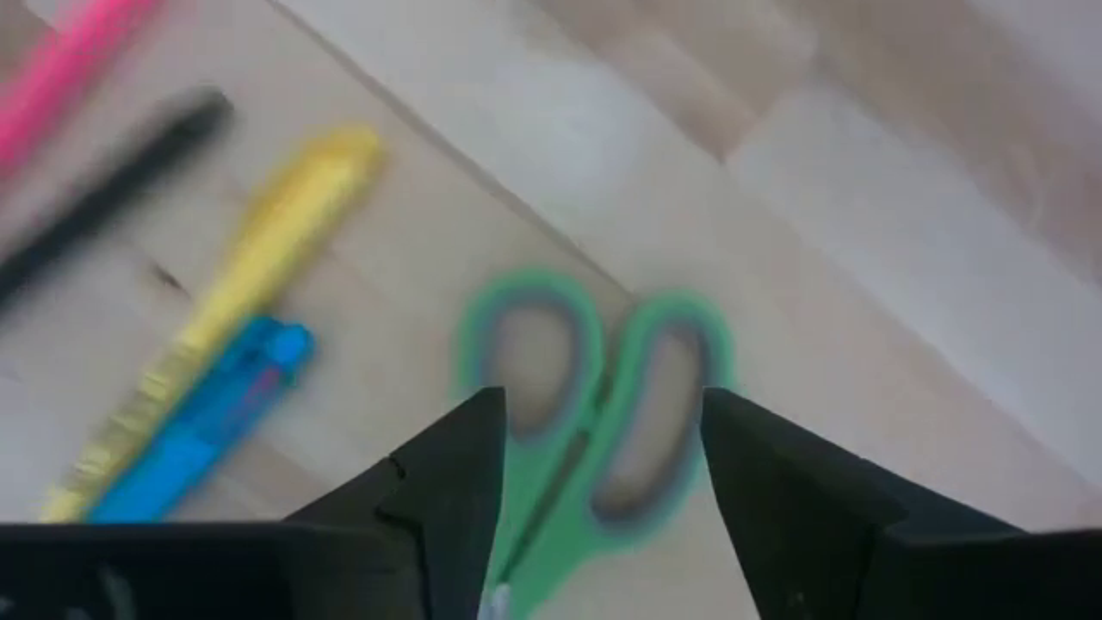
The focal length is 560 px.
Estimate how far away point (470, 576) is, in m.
0.08
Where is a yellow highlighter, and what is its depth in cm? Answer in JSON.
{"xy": [307, 197], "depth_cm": 14.0}
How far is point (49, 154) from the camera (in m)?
0.15
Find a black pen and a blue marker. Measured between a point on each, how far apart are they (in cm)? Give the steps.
Black pen: at (193, 126), depth ≈ 14.3 cm
Blue marker: at (247, 381), depth ≈ 14.1 cm
Difference across the image ≈ 6.7 cm
Depth difference = 14.3 - 14.1 = 0.2 cm
Straight-line distance = √(difference across the image² + depth difference²) = √(6.7² + 0.2²) = 6.7 cm
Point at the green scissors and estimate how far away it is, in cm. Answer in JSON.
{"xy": [557, 531], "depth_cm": 14.7}
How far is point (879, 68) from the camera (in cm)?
15.5
